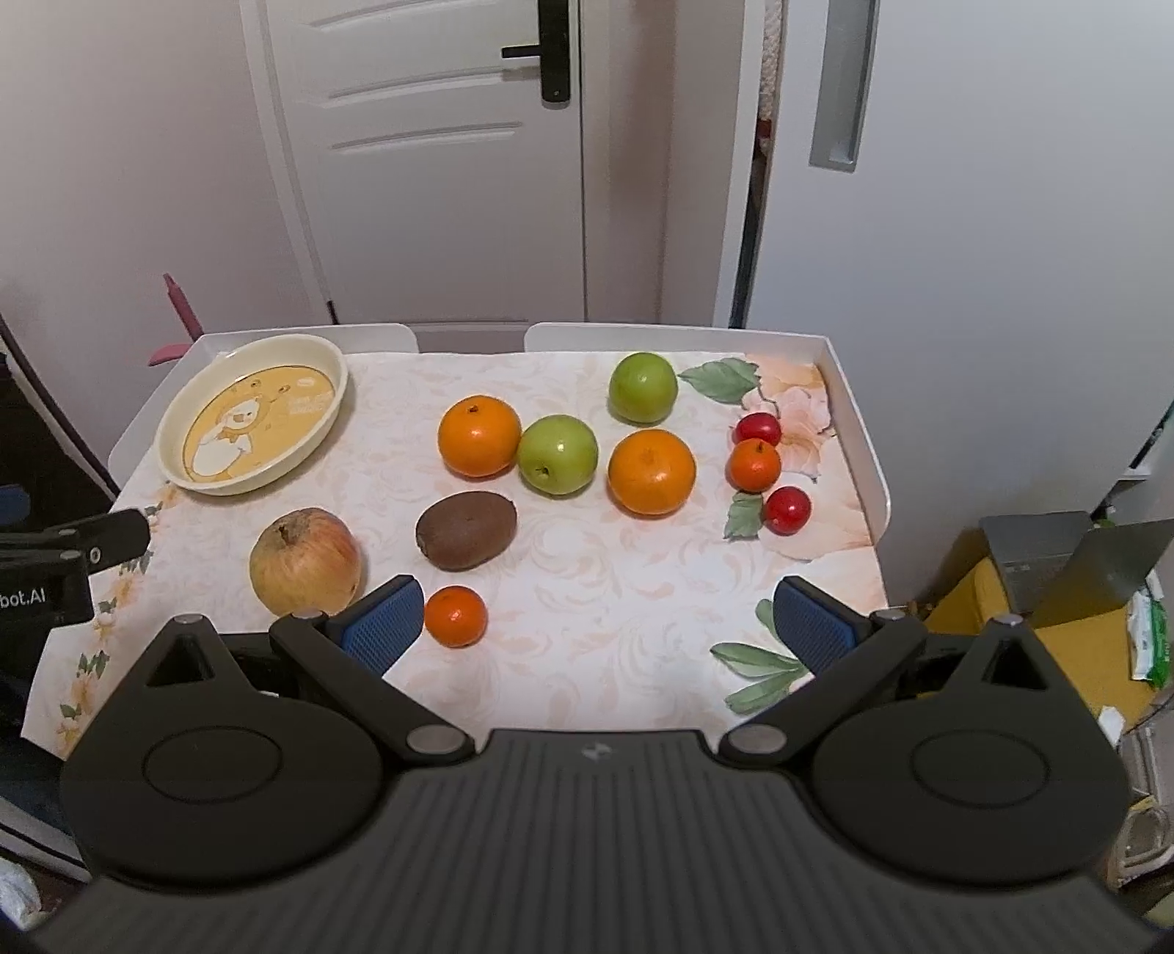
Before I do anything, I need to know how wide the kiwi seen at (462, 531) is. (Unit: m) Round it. 0.05m
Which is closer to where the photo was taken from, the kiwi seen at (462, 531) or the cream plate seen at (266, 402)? the kiwi
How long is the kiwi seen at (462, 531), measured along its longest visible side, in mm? 65mm
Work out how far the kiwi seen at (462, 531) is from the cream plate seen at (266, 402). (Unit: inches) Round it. 11in
